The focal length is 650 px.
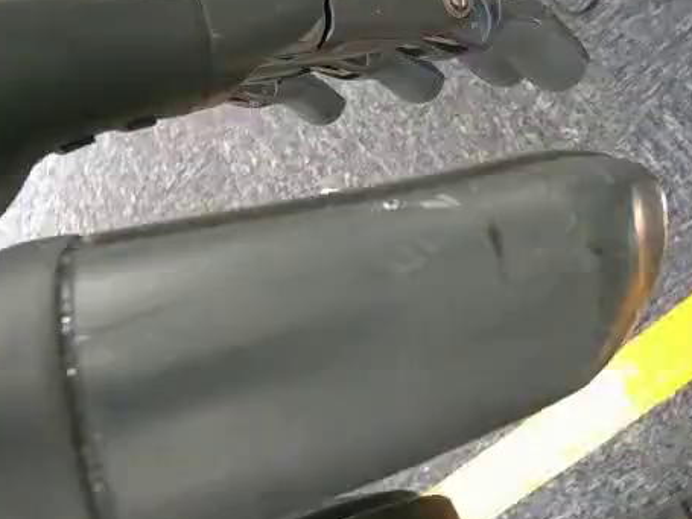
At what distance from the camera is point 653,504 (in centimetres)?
56.5

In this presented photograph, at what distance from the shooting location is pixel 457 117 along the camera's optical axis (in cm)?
76.6

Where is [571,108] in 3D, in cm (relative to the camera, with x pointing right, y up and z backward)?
(24.2, 16.2, -67.1)

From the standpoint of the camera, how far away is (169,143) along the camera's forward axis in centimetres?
112.8

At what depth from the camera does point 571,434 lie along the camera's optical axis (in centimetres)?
62.1

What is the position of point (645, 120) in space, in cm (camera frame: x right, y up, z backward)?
(30.0, 13.8, -61.7)

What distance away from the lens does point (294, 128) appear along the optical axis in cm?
94.2

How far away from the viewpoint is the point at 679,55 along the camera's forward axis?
60.4 cm

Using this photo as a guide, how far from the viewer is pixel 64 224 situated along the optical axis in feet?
4.25

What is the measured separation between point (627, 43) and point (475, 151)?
20.2cm

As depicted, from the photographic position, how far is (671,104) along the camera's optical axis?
603 mm

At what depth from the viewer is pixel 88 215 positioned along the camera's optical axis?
49.21 inches

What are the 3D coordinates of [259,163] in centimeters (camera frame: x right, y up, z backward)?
(-12.5, 14.2, -97.8)
